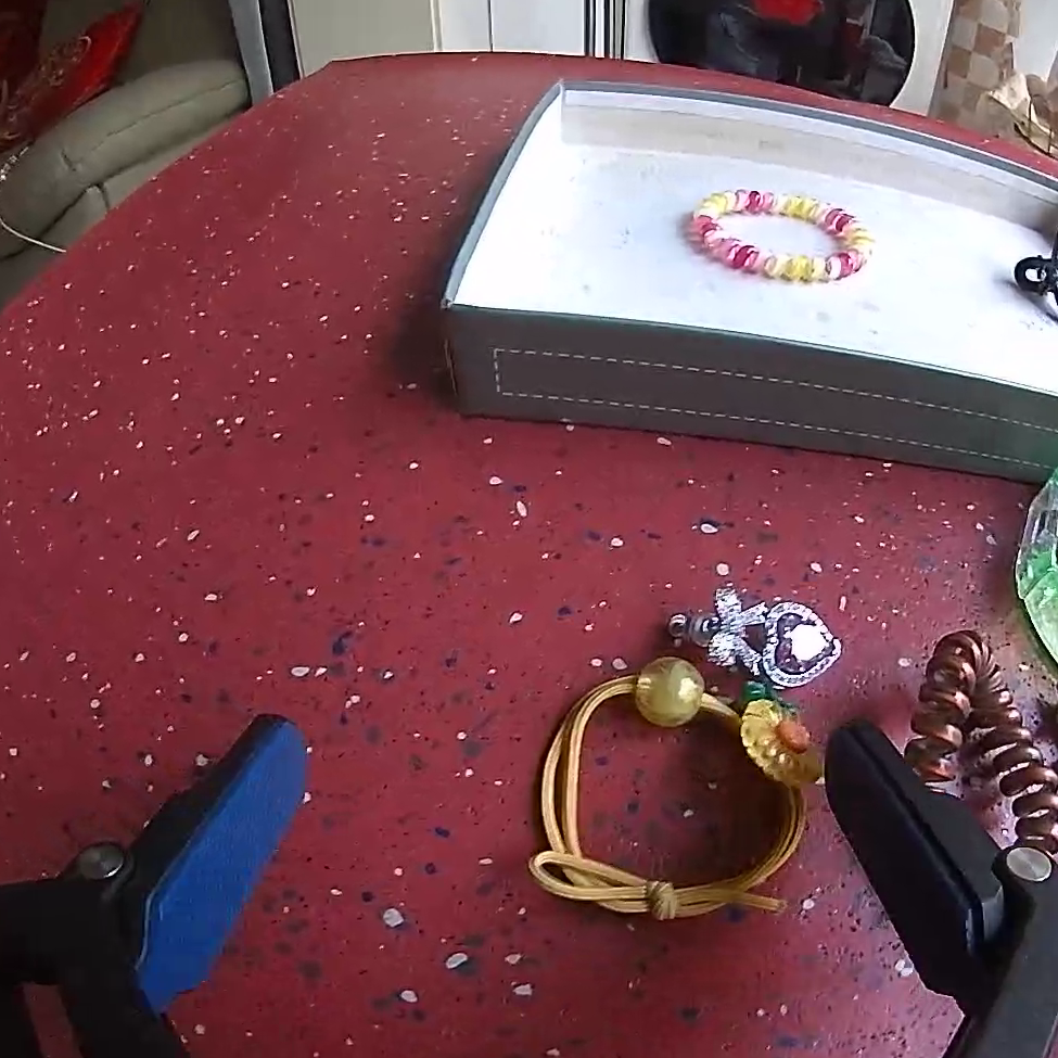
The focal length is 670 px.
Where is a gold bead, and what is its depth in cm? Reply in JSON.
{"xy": [667, 690], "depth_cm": 12.4}
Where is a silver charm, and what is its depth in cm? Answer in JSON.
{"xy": [794, 651], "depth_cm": 13.1}
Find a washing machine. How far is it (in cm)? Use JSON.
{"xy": [830, 9], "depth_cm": 84.3}
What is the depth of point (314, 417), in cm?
18.2
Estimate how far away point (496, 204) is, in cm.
18.5
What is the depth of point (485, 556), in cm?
15.4
